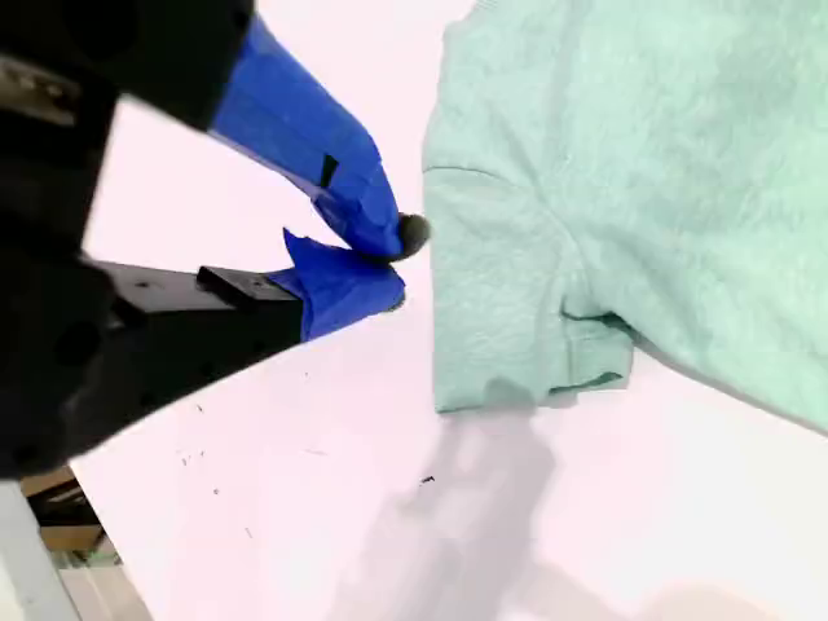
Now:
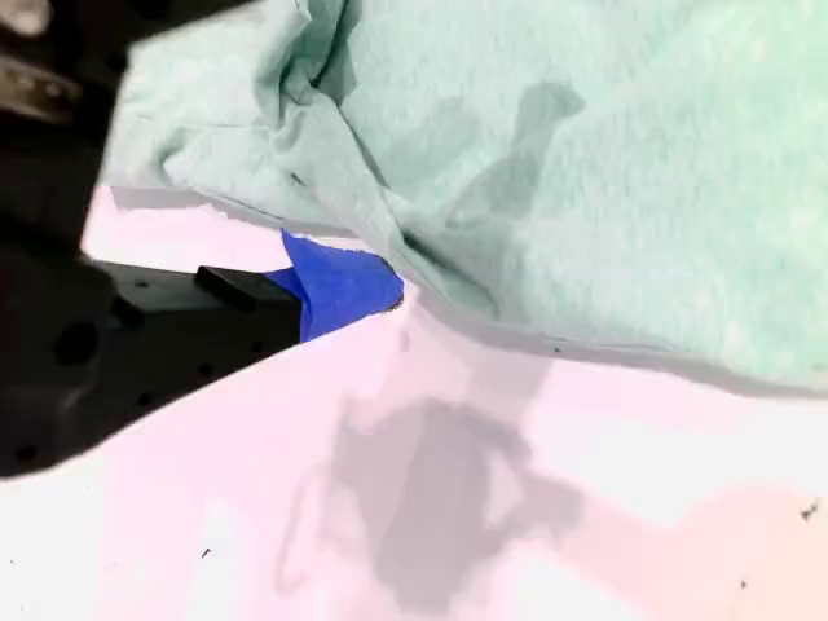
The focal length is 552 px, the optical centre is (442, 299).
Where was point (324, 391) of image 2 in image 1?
[628, 384]
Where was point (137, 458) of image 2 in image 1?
[387, 375]
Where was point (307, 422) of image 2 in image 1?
[600, 409]
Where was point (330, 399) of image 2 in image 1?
[636, 395]
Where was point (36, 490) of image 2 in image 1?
[271, 368]
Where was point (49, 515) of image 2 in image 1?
[283, 395]
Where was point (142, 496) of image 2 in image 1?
[390, 413]
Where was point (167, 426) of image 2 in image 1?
[425, 356]
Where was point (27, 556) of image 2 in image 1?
[254, 425]
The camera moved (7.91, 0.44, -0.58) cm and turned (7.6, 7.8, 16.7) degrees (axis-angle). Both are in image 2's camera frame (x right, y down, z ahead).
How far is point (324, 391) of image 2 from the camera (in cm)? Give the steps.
Match in image 1: (628, 384)
Lens distortion: too large to triangulate
Estimated depth ≈ 17.5 cm
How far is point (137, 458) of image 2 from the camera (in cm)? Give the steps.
Match in image 1: (387, 375)
Lens distortion: too large to triangulate
Estimated depth ≈ 21.5 cm
